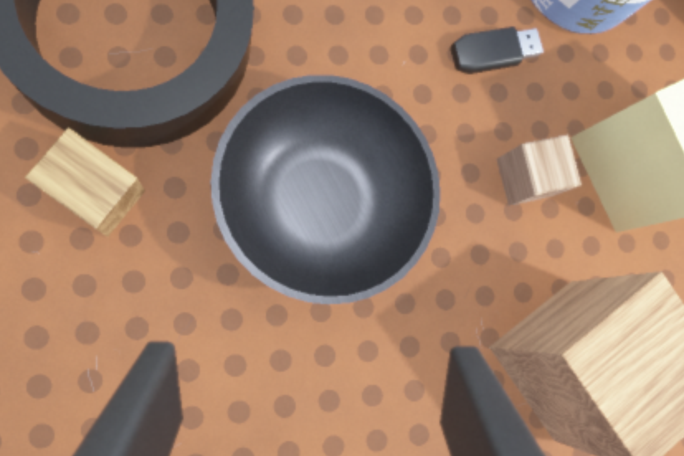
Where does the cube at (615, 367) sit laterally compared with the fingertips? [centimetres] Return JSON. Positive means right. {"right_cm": 11.1}
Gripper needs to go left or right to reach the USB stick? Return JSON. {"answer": "right"}
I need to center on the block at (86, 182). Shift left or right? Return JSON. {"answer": "left"}
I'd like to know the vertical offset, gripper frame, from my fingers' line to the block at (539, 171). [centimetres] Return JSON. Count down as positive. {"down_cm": -0.2}
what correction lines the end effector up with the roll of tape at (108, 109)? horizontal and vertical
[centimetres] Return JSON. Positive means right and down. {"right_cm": -7.9, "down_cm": -3.0}
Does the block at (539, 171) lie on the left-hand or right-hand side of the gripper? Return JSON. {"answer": "right"}
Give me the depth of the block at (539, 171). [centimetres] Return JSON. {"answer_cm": 22.8}
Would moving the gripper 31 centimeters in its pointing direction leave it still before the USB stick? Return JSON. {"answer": false}
